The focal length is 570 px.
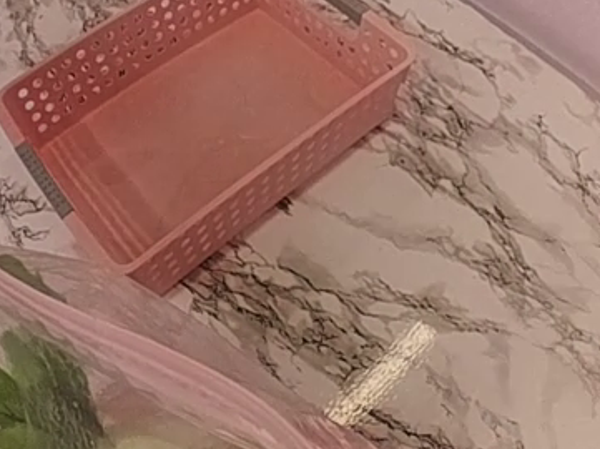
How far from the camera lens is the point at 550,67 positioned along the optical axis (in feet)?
1.80

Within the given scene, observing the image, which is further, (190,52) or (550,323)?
(190,52)

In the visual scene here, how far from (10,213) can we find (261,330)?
24.7 cm

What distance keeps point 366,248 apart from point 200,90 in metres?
0.22

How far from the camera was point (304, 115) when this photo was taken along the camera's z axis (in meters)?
0.51

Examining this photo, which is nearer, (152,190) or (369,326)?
(369,326)

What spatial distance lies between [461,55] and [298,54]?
6.53 inches

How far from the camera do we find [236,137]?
49.6 cm

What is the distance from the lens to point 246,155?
48.8cm

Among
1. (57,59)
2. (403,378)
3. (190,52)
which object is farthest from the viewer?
(190,52)

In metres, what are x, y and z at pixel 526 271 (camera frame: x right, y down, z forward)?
(0.185, 0.039, 0.445)

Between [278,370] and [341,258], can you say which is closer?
[278,370]

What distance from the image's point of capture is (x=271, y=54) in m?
0.54

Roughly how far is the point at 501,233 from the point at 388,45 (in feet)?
0.60

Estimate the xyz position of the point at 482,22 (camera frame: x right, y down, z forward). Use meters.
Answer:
(0.196, -0.220, 0.574)

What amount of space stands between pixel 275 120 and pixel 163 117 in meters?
0.10

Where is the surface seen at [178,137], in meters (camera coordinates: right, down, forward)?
(-0.108, -0.076, 0.496)

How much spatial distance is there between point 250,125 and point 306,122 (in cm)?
5.0

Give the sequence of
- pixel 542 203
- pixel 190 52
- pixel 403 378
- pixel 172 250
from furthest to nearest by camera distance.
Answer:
pixel 190 52, pixel 542 203, pixel 403 378, pixel 172 250

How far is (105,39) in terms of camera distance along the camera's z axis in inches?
18.22

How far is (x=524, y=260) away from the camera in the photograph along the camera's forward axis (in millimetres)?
450

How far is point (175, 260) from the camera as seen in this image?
0.40 m

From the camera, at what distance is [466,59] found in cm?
54.8
